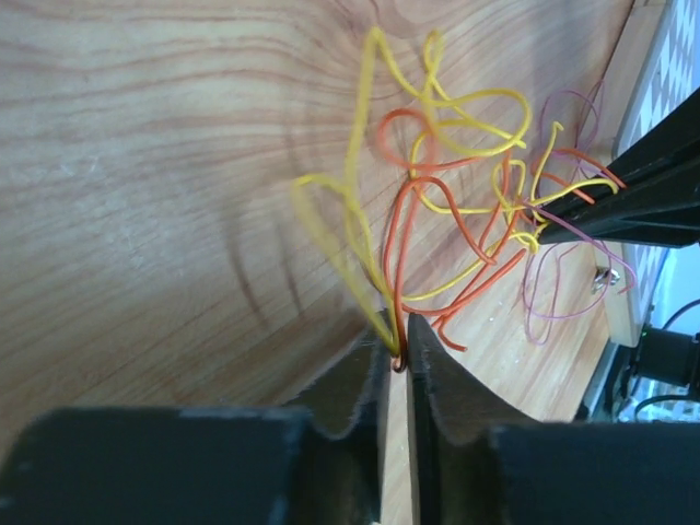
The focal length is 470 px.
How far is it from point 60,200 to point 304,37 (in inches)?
2.55

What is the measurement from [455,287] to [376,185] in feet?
0.225

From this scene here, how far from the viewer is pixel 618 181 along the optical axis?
0.204 meters

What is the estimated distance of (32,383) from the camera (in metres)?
0.085

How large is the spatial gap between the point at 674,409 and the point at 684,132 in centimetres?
54.1

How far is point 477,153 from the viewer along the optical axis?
17.9cm

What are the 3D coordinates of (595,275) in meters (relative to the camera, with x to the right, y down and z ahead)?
(0.205, 0.010, 0.373)

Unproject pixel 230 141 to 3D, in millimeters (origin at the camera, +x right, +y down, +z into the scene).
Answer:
(-25, -26, 105)

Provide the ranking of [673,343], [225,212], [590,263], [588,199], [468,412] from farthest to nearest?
[673,343] > [590,263] > [588,199] > [225,212] > [468,412]

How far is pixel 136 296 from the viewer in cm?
9.5

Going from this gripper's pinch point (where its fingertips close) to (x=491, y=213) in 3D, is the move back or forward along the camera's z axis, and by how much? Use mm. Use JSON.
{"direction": "forward", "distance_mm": 56}

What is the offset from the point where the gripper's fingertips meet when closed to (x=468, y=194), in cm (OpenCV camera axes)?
(3.2, -4.6, 3.9)

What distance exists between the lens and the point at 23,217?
8.0 cm

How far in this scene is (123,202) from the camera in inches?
3.57

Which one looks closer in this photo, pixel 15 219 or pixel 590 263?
pixel 15 219

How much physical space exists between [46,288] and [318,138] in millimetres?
68

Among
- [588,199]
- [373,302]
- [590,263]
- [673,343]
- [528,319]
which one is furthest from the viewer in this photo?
[673,343]

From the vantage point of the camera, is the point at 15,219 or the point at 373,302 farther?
the point at 373,302

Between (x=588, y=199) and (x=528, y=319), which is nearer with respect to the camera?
(x=588, y=199)

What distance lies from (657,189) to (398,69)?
0.130 meters

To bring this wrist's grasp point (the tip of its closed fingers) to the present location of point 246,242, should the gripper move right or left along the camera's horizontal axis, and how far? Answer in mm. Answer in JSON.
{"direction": "left", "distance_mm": 39}

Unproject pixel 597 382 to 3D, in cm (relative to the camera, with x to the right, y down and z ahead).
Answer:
(26.0, 12.6, 46.8)

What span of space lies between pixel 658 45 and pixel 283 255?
0.334m

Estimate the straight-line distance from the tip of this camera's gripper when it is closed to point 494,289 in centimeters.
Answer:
9.2

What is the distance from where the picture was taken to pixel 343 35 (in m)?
0.123

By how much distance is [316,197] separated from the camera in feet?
0.414

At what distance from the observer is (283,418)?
0.034m
